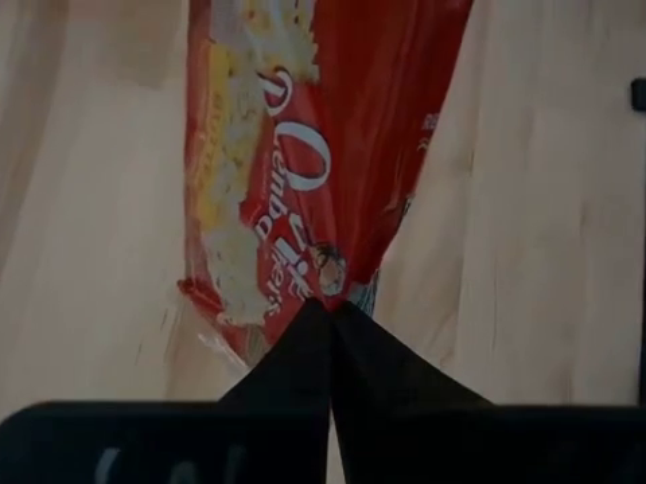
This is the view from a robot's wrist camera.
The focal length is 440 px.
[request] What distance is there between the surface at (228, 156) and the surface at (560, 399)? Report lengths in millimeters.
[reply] 304 millimeters
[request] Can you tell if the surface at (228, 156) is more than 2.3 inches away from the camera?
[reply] yep
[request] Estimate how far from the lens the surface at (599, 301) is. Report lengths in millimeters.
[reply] 337 millimeters
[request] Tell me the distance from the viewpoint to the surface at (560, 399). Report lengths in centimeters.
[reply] 31.7 centimeters
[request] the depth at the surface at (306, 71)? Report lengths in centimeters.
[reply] 9.3 centimeters
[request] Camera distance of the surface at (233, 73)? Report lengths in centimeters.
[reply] 11.6 centimeters
